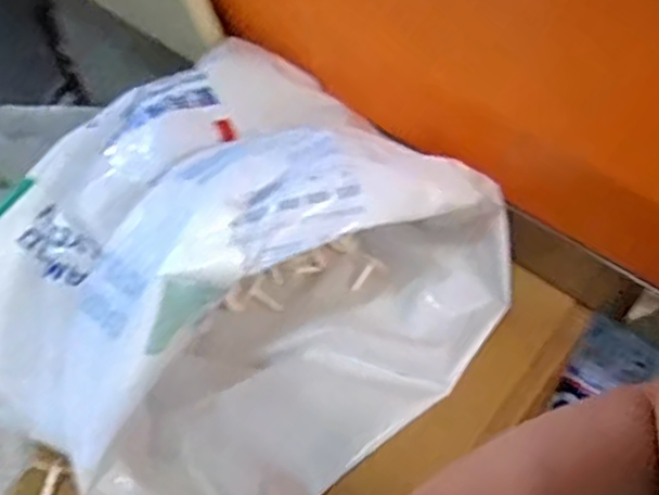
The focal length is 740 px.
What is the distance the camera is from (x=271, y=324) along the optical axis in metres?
0.76

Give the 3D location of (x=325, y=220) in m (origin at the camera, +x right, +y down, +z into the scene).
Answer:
(-0.002, -0.020, 0.565)

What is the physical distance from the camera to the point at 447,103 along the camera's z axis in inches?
27.02

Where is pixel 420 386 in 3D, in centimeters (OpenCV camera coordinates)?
(8.6, 13.2, 69.7)

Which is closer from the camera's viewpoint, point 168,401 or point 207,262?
point 207,262

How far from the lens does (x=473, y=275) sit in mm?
729

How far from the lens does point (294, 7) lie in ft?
2.39

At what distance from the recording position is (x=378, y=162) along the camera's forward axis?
23.64 inches

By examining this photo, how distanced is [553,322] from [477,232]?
0.445 feet

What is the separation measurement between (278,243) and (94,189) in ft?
0.67

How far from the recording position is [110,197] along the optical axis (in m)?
0.66

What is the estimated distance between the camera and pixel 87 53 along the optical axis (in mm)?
1419

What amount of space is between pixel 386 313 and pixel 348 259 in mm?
71

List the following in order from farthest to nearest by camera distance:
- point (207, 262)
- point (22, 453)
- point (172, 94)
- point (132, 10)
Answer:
point (132, 10)
point (172, 94)
point (22, 453)
point (207, 262)

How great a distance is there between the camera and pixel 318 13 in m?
0.72

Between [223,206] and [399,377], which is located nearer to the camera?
[223,206]

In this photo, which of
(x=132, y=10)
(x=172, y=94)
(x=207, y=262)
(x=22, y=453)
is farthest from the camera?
(x=132, y=10)

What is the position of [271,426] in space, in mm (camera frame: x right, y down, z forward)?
(-50, 157, 659)

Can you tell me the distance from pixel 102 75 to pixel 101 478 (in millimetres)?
1070

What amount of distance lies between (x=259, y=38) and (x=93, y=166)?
0.23 m

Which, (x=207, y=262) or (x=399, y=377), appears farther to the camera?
(x=399, y=377)

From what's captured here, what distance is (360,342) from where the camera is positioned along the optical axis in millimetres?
717

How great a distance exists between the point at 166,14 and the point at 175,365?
387 mm
